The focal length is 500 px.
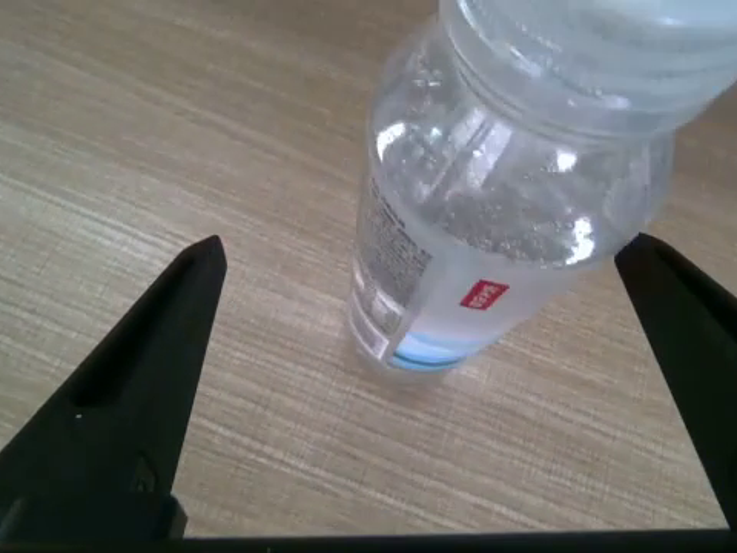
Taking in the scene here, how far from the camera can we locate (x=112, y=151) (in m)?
0.253

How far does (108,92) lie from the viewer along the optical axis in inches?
10.43

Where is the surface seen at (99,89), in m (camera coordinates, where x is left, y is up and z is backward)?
(0.144, 0.100, -0.265)

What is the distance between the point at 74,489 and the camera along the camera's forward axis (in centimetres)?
6.1

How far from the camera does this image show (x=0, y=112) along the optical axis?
25.6 centimetres

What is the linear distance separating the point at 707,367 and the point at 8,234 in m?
0.274

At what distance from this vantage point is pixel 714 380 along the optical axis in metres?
0.083

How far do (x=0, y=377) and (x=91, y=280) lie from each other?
0.053 m

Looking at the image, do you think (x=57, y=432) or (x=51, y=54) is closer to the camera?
(x=57, y=432)

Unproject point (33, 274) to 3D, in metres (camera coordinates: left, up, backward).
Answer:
(0.153, 0.001, -0.227)

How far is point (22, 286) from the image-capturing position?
0.225 m

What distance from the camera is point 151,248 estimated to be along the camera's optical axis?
0.237 metres

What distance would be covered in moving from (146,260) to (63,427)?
180 millimetres

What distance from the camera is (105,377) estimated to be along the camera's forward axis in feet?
0.253

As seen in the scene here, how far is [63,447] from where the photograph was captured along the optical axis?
66 mm

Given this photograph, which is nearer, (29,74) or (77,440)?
(77,440)

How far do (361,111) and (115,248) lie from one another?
0.145 m

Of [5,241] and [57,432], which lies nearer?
[57,432]

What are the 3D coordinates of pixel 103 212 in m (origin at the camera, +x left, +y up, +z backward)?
(0.128, 0.031, -0.241)

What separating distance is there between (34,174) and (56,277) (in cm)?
5.8

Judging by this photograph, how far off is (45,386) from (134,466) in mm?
175
